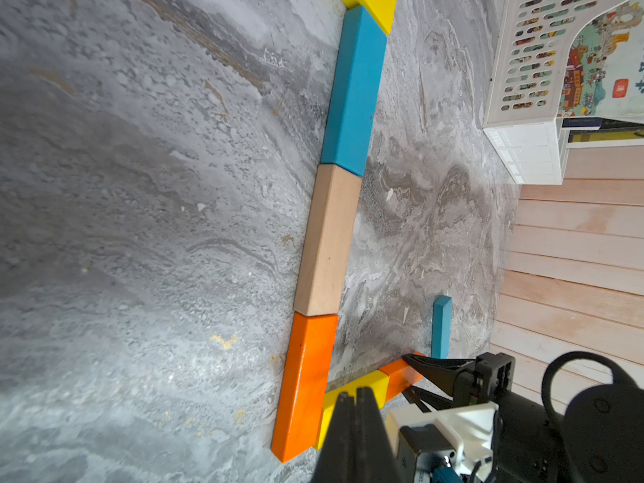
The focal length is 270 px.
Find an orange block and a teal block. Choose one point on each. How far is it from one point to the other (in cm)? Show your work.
Orange block: pixel (307, 367), depth ≈ 17.5 cm
Teal block: pixel (363, 37), depth ≈ 16.8 cm
Difference in the image plane ≈ 19.7 cm
Depth difference = 17.5 − 16.8 = 0.7 cm
Distance = √(difference in the image plane² + depth difference²) = √(19.7² + 0.7²) = 19.7 cm
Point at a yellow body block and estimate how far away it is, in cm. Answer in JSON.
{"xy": [376, 379], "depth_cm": 25.0}
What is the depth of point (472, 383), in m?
0.24
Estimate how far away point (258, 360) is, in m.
0.16
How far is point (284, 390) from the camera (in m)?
0.18
